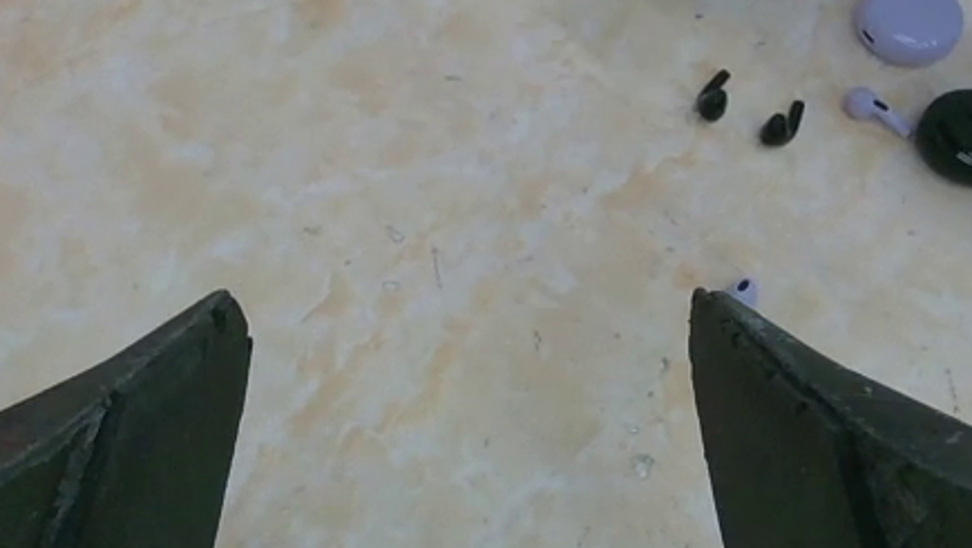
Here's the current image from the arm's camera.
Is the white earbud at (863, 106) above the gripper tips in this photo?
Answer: Yes
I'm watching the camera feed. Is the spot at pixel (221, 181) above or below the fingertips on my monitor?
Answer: Above
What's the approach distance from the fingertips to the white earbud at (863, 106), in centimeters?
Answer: 22.0 centimeters
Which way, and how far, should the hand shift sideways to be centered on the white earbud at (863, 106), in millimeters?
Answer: Right 185 millimeters
